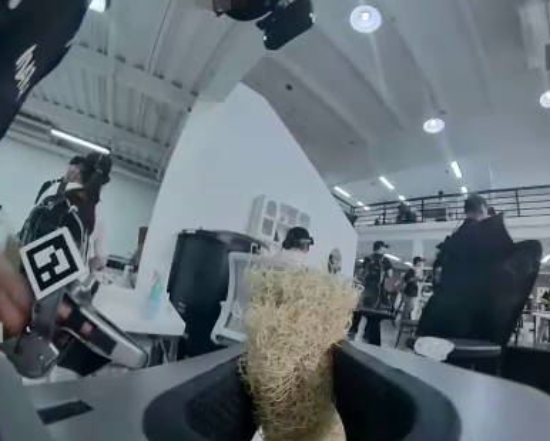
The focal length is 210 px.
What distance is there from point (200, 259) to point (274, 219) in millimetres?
1810

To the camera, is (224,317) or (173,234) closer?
(224,317)

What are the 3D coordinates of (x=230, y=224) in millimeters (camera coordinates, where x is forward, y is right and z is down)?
(3019, -625, 56)

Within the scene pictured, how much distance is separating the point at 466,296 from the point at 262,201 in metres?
2.798

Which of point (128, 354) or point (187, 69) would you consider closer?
point (128, 354)

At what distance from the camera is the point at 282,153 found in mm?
3674

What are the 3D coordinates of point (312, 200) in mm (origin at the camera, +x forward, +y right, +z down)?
(3983, 695, -377)

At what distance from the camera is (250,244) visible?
1711 millimetres

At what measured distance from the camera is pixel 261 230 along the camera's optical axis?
310.9 cm

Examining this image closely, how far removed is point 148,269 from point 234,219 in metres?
1.519

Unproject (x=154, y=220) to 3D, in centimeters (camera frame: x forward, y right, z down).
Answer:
(173.6, -100.9, -1.1)

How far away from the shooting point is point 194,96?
236.3cm

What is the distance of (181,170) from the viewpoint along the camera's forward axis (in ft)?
6.145

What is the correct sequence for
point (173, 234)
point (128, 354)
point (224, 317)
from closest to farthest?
point (128, 354) → point (224, 317) → point (173, 234)

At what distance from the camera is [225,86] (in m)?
1.864

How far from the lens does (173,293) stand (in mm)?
1619

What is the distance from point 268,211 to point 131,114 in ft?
8.535

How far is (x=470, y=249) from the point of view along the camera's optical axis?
668 mm

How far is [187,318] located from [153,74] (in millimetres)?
2553

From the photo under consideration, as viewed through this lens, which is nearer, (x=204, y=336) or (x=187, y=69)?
(x=204, y=336)

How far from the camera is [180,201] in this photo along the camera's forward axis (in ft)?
6.092

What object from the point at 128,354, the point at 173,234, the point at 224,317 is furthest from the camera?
the point at 173,234

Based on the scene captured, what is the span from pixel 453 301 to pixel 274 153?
10.855 feet
